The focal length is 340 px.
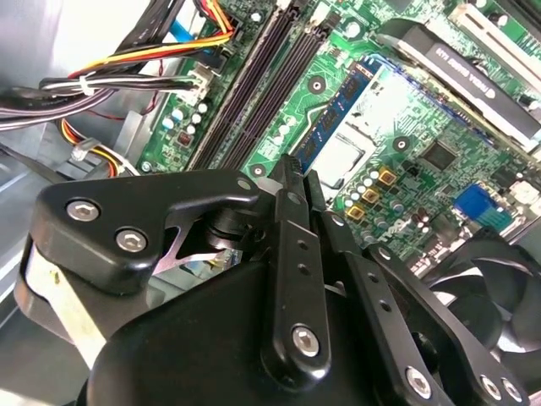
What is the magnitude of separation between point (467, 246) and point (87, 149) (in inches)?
10.20

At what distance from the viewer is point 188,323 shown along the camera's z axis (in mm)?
66

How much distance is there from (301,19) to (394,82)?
0.241 feet

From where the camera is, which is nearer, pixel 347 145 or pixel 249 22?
pixel 249 22

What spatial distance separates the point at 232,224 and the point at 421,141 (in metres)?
0.181

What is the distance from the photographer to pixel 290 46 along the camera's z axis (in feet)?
0.679

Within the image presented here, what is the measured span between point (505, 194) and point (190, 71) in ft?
0.751

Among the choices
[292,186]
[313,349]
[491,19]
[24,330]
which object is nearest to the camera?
[313,349]

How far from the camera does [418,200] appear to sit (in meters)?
0.263

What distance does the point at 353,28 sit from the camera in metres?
0.203

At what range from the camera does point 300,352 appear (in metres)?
0.062

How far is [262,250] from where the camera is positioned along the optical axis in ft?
0.338

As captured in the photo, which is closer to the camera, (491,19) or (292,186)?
(292,186)

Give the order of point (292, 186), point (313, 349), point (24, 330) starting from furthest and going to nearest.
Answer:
point (24, 330), point (292, 186), point (313, 349)

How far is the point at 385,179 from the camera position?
247 millimetres

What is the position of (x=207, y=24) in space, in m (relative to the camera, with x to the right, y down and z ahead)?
(-0.038, -0.108, 0.205)

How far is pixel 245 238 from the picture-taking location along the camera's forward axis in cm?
11.7

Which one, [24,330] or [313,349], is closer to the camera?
[313,349]

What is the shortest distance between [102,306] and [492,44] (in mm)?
234

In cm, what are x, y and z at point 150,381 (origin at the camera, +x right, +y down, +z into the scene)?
(-1.9, 2.9, 5.3)

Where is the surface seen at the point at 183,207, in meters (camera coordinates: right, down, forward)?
(-0.024, 0.002, 0.094)

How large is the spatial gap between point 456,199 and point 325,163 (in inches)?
4.34

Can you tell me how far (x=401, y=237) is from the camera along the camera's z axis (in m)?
0.282
